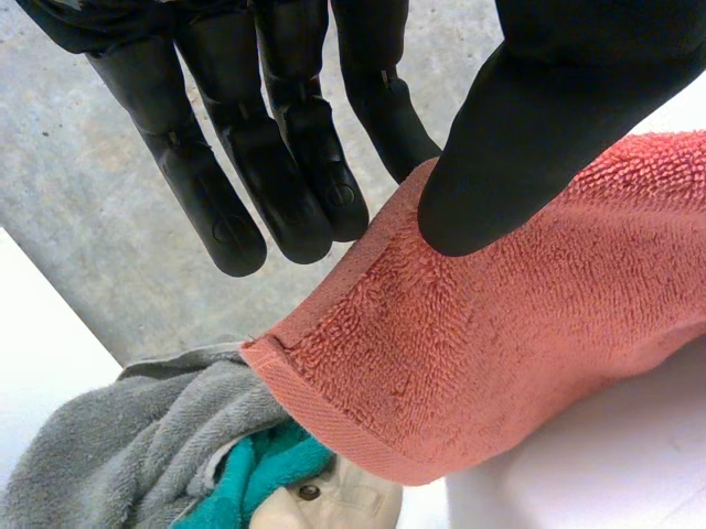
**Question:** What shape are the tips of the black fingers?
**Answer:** The fingertips are smooth and rounded.

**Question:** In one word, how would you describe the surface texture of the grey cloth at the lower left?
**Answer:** Fuzzy

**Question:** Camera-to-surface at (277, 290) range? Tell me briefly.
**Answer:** That's 69.3cm.

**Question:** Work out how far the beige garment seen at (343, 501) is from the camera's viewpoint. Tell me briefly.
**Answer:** Roughly 29.7cm.

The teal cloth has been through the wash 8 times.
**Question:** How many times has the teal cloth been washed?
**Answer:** 8 times

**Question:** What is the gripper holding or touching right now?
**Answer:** A coral-red towel

